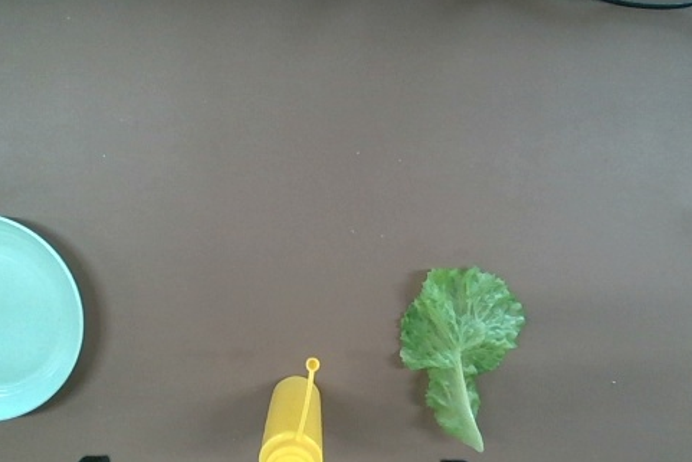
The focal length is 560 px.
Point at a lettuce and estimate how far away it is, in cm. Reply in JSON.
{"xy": [462, 324], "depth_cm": 52.9}
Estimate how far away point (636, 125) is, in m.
0.525
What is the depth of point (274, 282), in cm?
53.8
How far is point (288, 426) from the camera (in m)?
0.426
